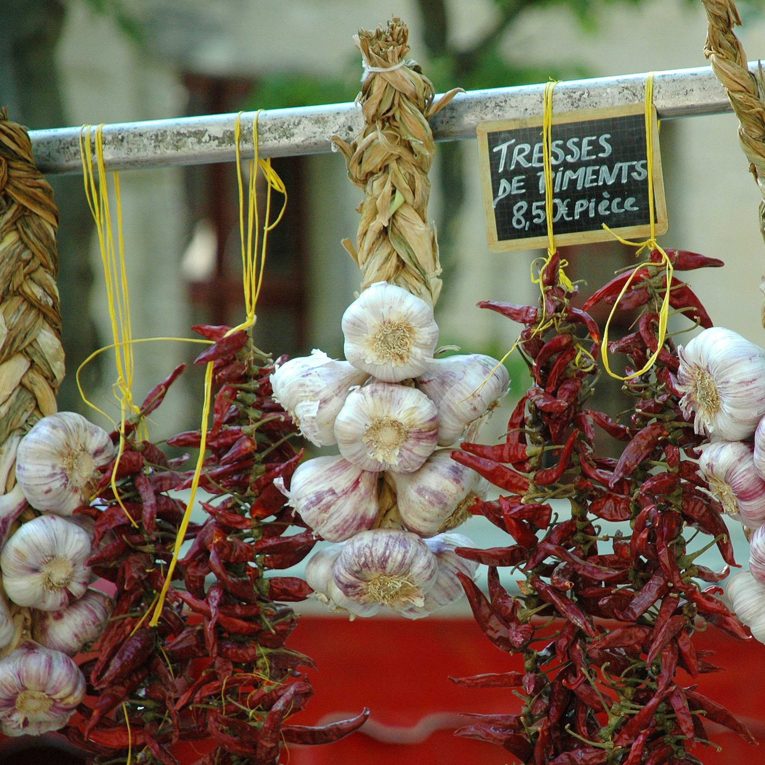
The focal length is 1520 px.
<question>What is the depth value of the garlic bulb located at (x=724, y=383) in mm? Format: JSON</question>
<answer>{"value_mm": 870}</answer>
<question>In the actual world, the spot at (x=403, y=457) is how far from the chalkboard price sign located at (x=578, y=178) in mm? Format: JSON</question>
<answer>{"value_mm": 203}</answer>
<question>How far does the camera sit from the spot at (x=403, y=457) in mm? Format: JSON</question>
<answer>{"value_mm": 907}</answer>
<question>is the camera less than 700 mm away from the chalkboard price sign
Format: JSON</question>
<answer>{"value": false}</answer>
<question>How far away from the viewer does the braided straw rope located at (x=393, y=166) sit in mm? Format: JSON</question>
<answer>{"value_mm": 940}</answer>
<question>Estimate the distance between the camera and the wooden sign frame. Give it in mm. Format: JSON</question>
<answer>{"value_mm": 942}</answer>
<question>From the camera, how far is the spot at (x=80, y=538) in mm? Format: JSON</question>
<answer>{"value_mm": 972}</answer>
